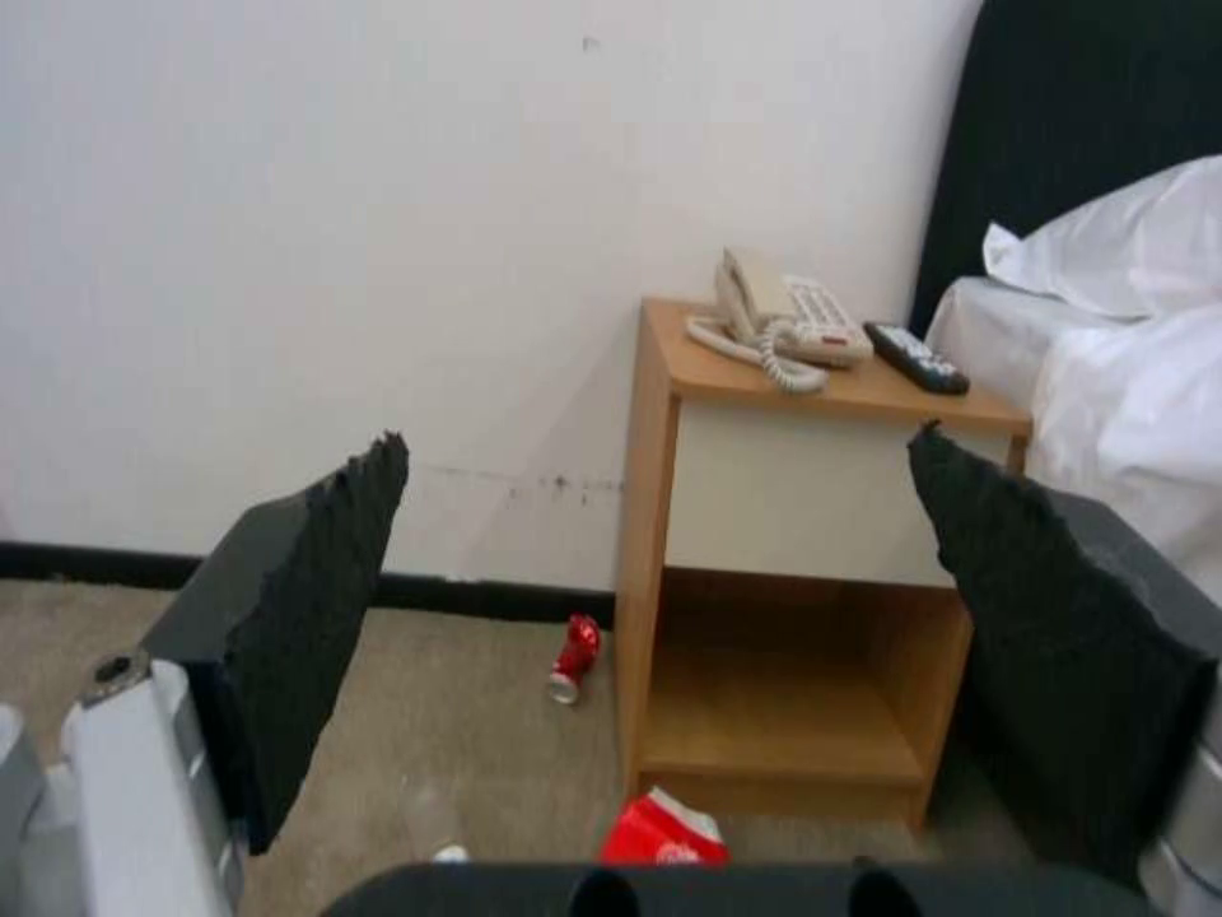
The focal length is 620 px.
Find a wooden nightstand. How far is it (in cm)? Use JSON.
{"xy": [796, 628], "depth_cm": 103.2}
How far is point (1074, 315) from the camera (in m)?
0.746
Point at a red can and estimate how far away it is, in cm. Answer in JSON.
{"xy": [579, 653], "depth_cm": 100.0}
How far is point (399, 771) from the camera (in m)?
0.829
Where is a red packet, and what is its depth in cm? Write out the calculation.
Location: (656, 829)
Endpoints: (615, 825), (716, 825)
Size in the image = 716 - 615 = 101 px
Physical size ≈ 12.5 cm
Distance from the camera = focal length · physical size / size in the image = 620 · 12.5 / 101 = 76.7 cm
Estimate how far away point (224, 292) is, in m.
0.915
